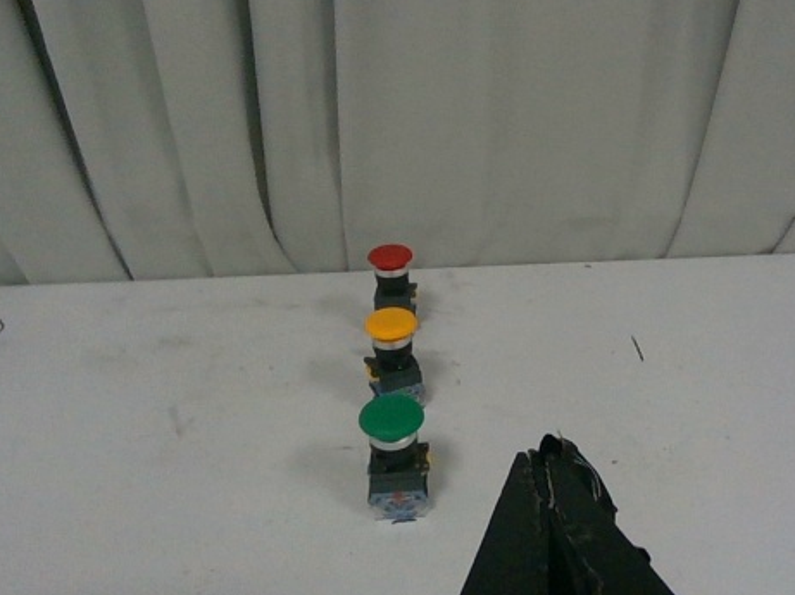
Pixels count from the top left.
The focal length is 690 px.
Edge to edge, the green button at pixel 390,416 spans 1.5 inches.
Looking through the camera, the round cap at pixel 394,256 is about 22.9 inches away.
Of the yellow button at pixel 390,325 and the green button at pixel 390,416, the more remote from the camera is the yellow button.
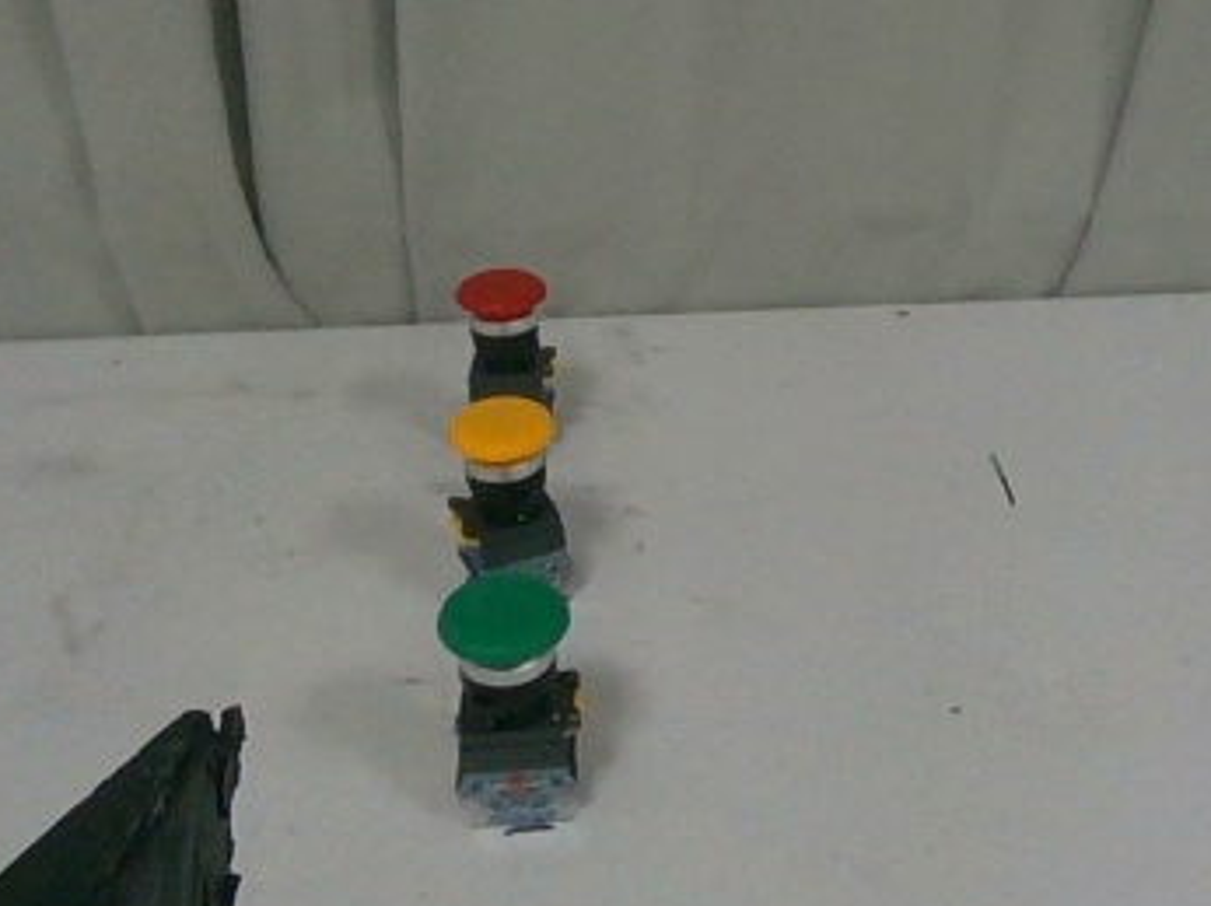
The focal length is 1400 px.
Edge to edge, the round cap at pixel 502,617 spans 1.5 inches.
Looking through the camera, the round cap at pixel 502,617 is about 15.8 inches away.
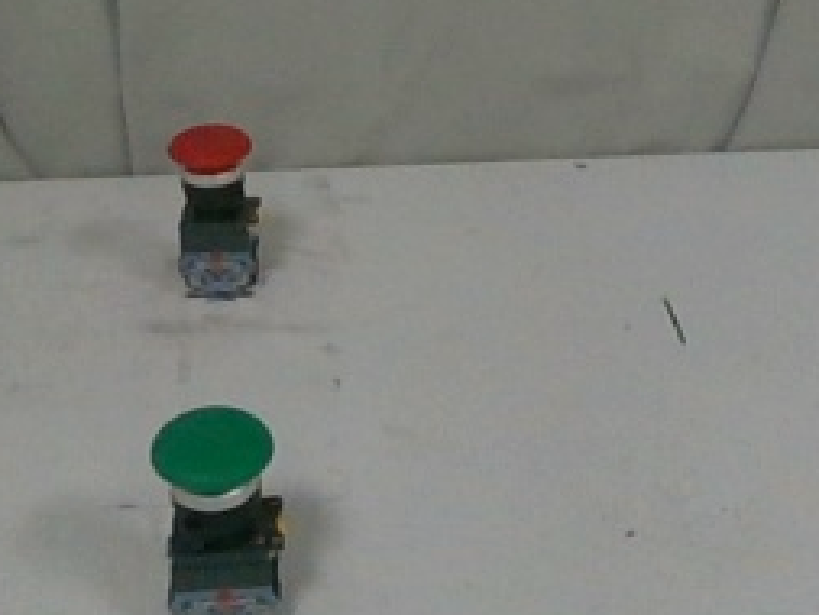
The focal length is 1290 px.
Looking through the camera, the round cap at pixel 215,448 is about 15.8 inches away.
